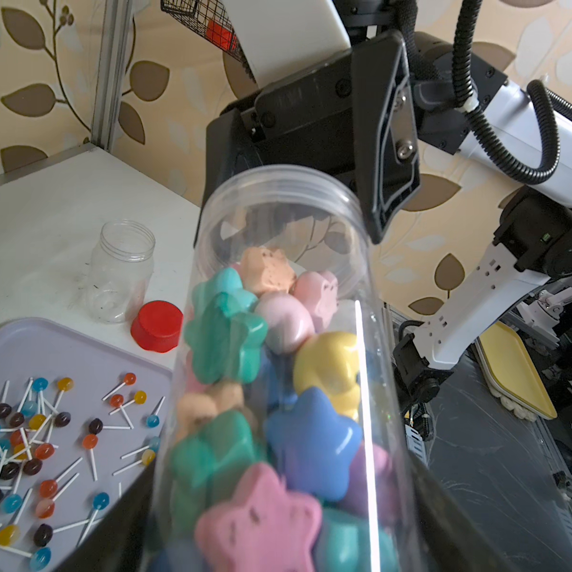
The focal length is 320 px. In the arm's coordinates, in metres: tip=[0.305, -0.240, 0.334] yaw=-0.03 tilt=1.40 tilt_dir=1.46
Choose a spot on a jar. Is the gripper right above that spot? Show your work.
Jar: pixel (123, 253)
Going straight down, the gripper lands at: (289, 466)
Gap right in the image ≈ -0.134 m
Gap up in the image ≈ 0.282 m
Image right, in the arm's axes = (cos(yaw), sin(yaw)) = (cos(-0.03), sin(-0.03)) = (1.000, -0.030)
Image up, in the arm's axes = (-sin(yaw), cos(yaw)) = (0.030, 1.000)
Move = gap right * image right + gap up * image up = -0.134 * (1.000, -0.030) + 0.282 * (0.030, 1.000) = (-0.126, 0.286) m
New position = tip + move = (0.305, -0.240) + (-0.126, 0.286) = (0.179, 0.046) m
Length of the move = sqrt((-0.126)^2 + 0.286^2) = 0.313 m
Lined up (within 0.02 m)? 0.313 >= 0.02, so no
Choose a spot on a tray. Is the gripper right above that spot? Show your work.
Tray: pixel (34, 348)
Going straight down, the gripper lands at: (289, 466)
Gap right in the image ≈ -0.194 m
Gap up in the image ≈ 0.214 m
Image right, in the arm's axes = (cos(yaw), sin(yaw)) = (cos(-0.03), sin(-0.03)) = (1.000, -0.030)
Image up, in the arm's axes = (-sin(yaw), cos(yaw)) = (0.030, 1.000)
Move = gap right * image right + gap up * image up = -0.194 * (1.000, -0.030) + 0.214 * (0.030, 1.000) = (-0.188, 0.220) m
New position = tip + move = (0.305, -0.240) + (-0.188, 0.220) = (0.117, -0.020) m
Length of the move = sqrt((-0.188)^2 + 0.220^2) = 0.289 m
Lined up (within 0.02 m)? 0.289 >= 0.02, so no
